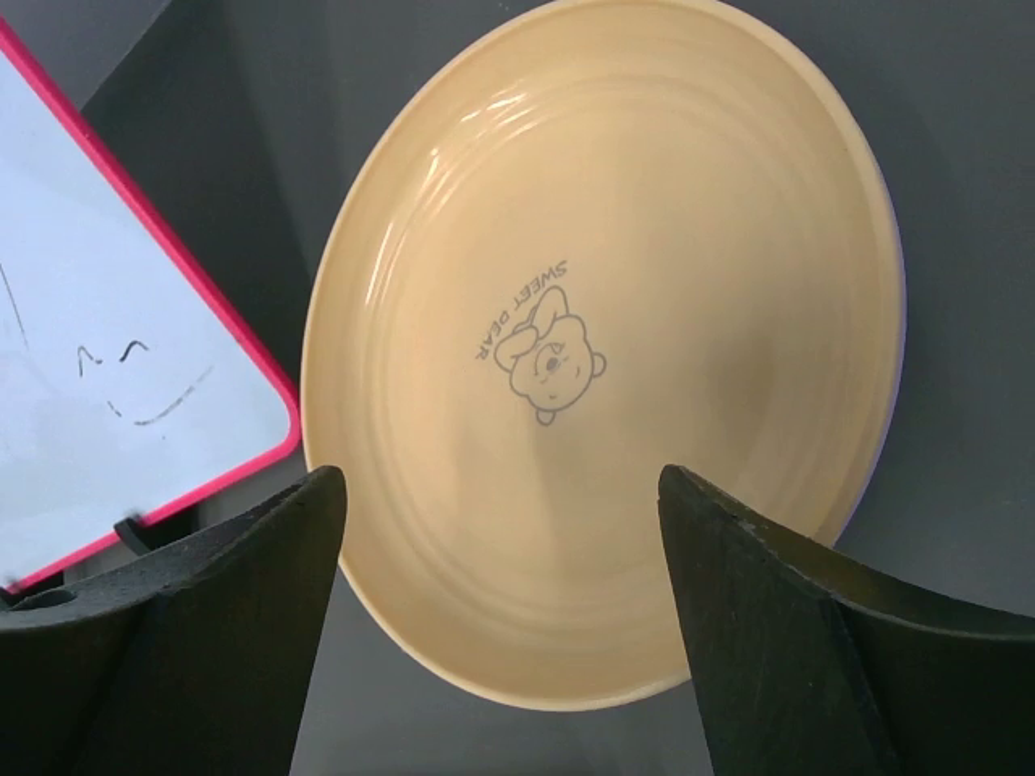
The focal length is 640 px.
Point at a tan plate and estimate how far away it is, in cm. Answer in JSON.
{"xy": [612, 262], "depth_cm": 19.1}
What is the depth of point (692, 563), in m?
0.121
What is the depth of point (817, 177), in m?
0.146
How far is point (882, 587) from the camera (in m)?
0.080
